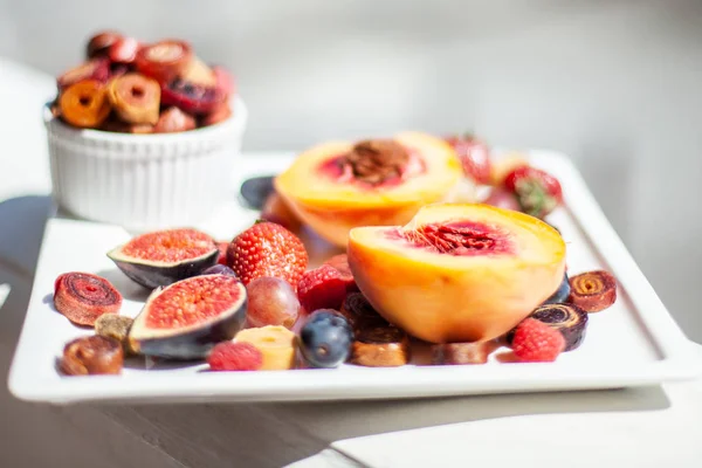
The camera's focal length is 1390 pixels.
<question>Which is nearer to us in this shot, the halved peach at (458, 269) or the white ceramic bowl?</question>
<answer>halved peach</answer>
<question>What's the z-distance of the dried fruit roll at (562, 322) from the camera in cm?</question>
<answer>49.6</answer>
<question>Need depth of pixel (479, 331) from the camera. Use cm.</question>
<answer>48.9</answer>
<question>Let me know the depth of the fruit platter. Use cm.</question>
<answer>52.5</answer>
